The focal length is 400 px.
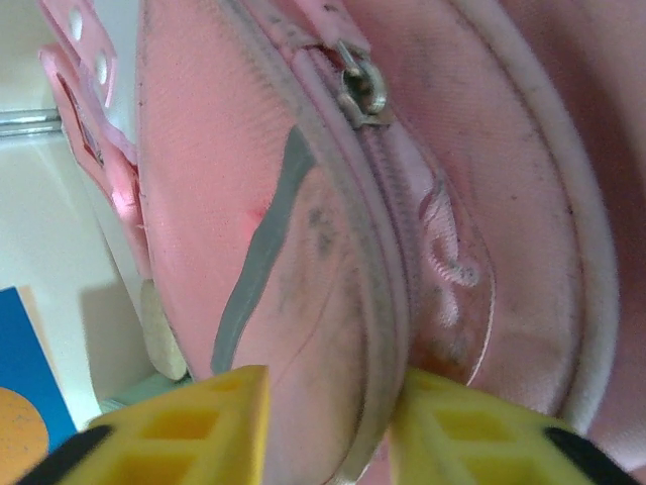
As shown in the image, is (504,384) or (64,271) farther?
(64,271)

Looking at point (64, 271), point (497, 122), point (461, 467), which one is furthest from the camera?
point (64, 271)

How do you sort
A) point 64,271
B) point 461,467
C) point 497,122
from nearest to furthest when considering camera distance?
point 461,467, point 497,122, point 64,271

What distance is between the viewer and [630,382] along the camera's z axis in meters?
0.078

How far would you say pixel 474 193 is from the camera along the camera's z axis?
80mm

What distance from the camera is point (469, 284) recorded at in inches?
3.14

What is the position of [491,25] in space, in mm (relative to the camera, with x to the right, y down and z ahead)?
(31, -39, 70)

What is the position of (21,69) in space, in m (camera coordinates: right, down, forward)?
(-0.382, -0.220, 0.502)

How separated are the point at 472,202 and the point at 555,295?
0.024 meters

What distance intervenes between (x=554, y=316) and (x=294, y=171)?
0.193 ft

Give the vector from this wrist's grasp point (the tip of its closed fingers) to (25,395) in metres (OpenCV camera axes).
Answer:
(-0.419, 0.185, 0.462)

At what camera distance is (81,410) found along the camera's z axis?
59.2cm

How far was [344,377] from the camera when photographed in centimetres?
7.8

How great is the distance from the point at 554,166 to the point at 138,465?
3.36 inches

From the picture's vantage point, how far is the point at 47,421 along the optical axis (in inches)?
22.21

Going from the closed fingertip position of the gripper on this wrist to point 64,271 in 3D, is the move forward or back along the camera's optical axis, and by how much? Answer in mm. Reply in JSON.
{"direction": "forward", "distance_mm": 522}

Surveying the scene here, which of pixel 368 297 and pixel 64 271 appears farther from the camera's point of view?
pixel 64 271

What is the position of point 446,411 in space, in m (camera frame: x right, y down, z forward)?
(0.023, 0.030, 0.070)

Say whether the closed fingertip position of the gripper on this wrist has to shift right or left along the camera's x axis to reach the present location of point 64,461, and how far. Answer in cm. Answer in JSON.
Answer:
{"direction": "left", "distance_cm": 3.7}

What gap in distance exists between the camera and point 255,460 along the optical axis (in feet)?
0.245

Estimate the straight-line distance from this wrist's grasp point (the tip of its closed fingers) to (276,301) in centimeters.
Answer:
2.3

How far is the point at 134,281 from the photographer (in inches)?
22.95

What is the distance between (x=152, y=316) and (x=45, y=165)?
0.365m

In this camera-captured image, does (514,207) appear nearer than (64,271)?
Yes

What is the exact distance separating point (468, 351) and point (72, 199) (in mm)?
716

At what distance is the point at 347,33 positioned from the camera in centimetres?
7.1
